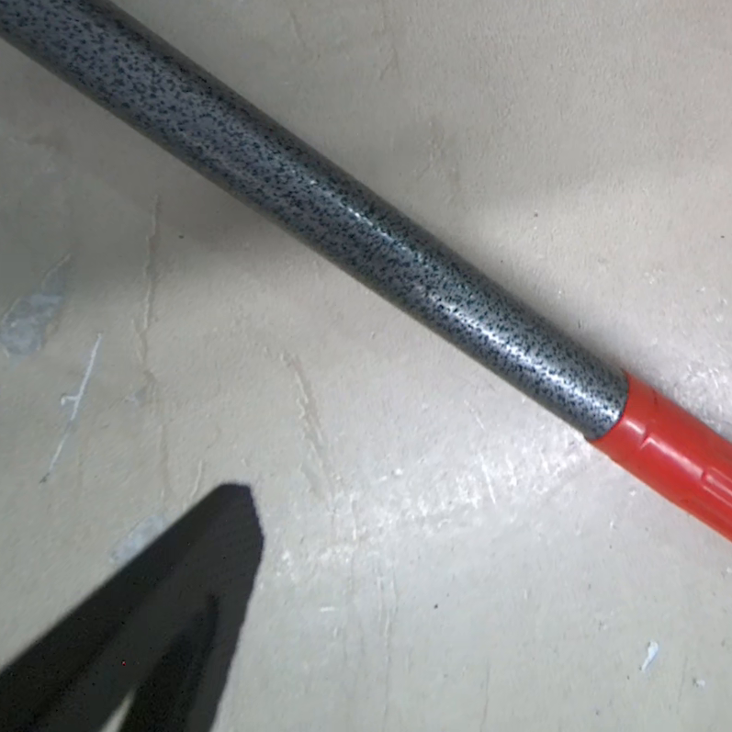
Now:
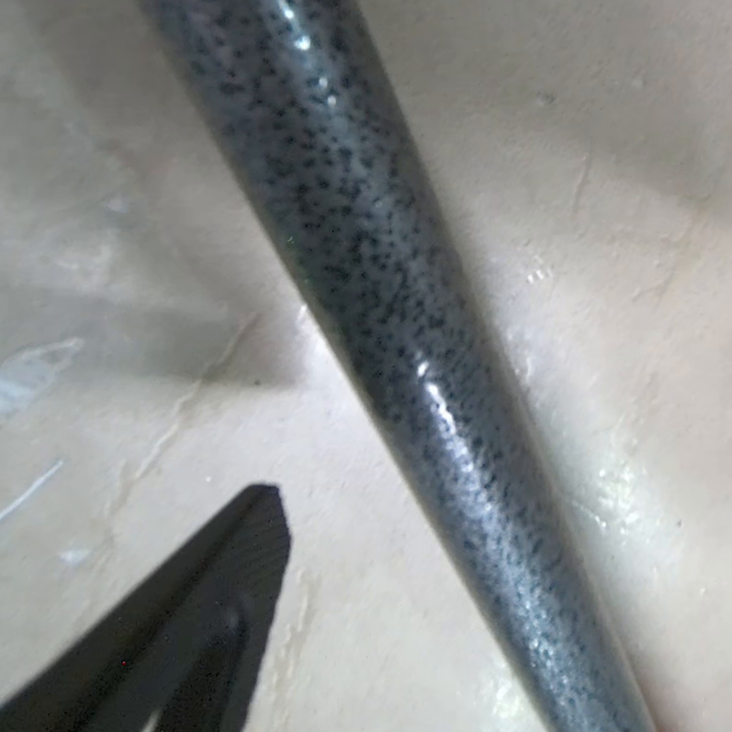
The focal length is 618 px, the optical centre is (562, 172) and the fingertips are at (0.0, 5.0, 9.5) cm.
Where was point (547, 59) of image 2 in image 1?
out of view
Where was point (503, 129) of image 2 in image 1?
[230, 23]
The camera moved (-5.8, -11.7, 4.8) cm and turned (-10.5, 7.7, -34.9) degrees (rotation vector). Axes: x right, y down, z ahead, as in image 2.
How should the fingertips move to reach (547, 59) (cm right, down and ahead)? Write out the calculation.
In image 1: out of view, so can't triangulate
Depth by eye ≈ 10.4 cm
Right of the camera = (x - centre x) × depth / focal length = (547 - 562) × 10.4 / 618 = -0.3 cm
Down from the camera = (y - centre y) × depth / focal length = (59 - 172) × 10.4 / 618 = -1.9 cm
From the fingertips = (right, down, depth) - fingertips = (-0.3, -1.9, 10.4) - (0.0, 5.0, 9.5) = (-0.3, -6.9, 0.9) cm
If I closed now, would that point be between the fingertips? no
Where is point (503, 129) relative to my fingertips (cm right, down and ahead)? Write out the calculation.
In image 1: (230, 23)
Lens distortion: small
Without the rotation = (230, 23) rotated by (10.5, -7.7, 34.9) degrees = (294, -340)
Shift in y = -340 - 129 = -469 px
Pixels from centre = -340 - 172 = -512 px
Depth = (focal length × move down - pixels from centre × move ahead) / shift = (618 × (-11.7) - (-512) × 4.8) / (-469) = (-7230.6 - (-2457.6)) / (-469) = -4773 / (-469) = 10.2 cm
Right of the camera = (x - centre x) × depth / focal length = (503 - 562) × 10.2 / 618 = -1.0 cm
Down from the camera = (y - centre y) × depth / focal length = (129 - 172) × 10.2 / 618 = -0.7 cm
From the fingertips = (right, down, depth) - fingertips = (-1.0, -0.7, 10.2) - (0.0, 5.0, 9.5) = (-1.0, -5.7, 0.7) cm
If I closed now, would that point be between the fingertips? no
